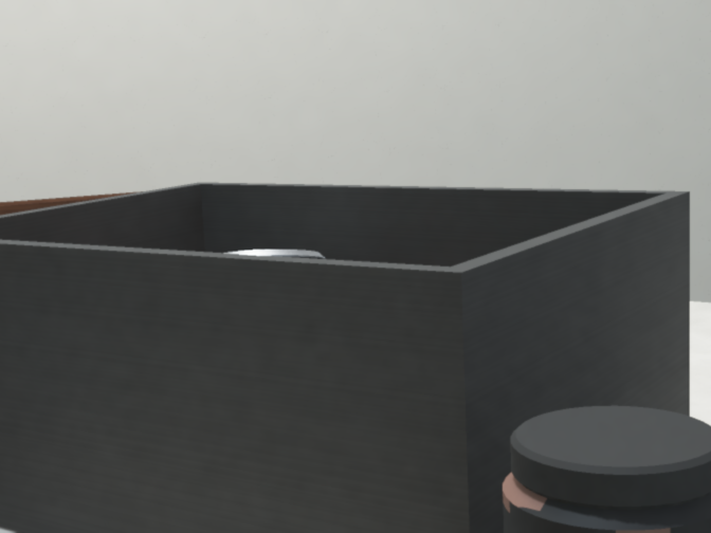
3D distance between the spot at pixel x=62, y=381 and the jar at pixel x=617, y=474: 35.8 cm
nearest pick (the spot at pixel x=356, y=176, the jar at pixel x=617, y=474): the jar at pixel x=617, y=474
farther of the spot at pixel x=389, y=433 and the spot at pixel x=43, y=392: the spot at pixel x=43, y=392
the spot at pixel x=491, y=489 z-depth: 54.7 cm
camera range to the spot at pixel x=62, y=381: 66.0 cm
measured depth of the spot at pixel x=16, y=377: 68.0 cm
